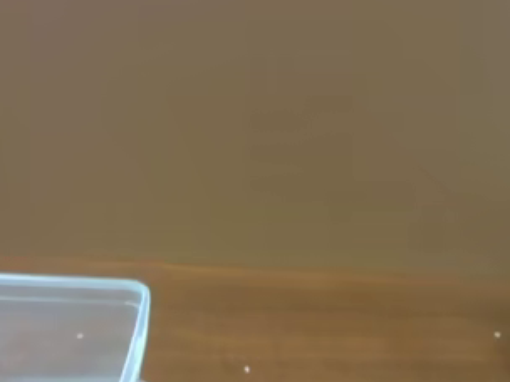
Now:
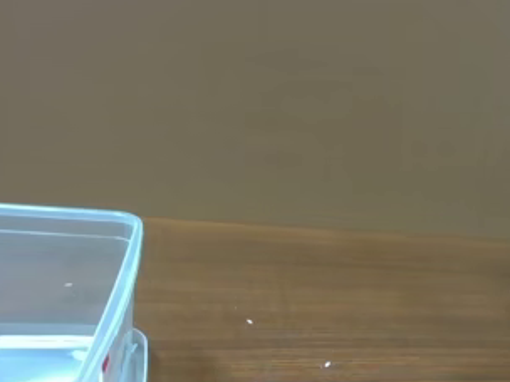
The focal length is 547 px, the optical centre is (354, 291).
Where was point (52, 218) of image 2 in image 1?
[69, 287]
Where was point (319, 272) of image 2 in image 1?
[313, 317]
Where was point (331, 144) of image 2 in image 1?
[324, 196]
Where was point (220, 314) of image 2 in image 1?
[220, 362]
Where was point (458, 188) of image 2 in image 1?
[445, 233]
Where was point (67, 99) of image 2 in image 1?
[78, 159]
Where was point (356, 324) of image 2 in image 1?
[346, 370]
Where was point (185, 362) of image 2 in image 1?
out of view
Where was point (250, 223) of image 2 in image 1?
[248, 268]
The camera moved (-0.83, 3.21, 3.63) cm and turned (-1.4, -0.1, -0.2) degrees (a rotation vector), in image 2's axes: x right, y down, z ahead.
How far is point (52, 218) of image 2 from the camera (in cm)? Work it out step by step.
Match in image 1: (69, 287)
Lens distortion: small
Corrected for the turn = (69, 287) rotated by (1.4, 0.1, 0.2) degrees = (70, 273)
Disparity in y = 273 - 218 = 55 px
Pixels from centre = 273 - 291 = -18 px
Depth = (focal length × move down - pixels from centre × move ahead) / disparity = (547 × 3.21 - (-18) × 3.63) / 55 = (1755.87 - (-65.34)) / 55 = 1821.21 / 55 = 33.1 cm
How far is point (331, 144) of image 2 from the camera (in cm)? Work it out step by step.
Match in image 1: (324, 196)
Lens distortion: small
Corrected for the turn = (324, 196) rotated by (1.4, 0.1, 0.2) degrees = (325, 182)
Disparity in y = 182 - 144 = 38 px
Pixels from centre = 182 - 291 = -109 px
Depth = (focal length × move down - pixels from centre × move ahead) / disparity = (547 × 3.21 - (-109) × 3.63) / 38 = (1755.87 - (-395.67)) / 38 = 2151.54 / 38 = 56.6 cm
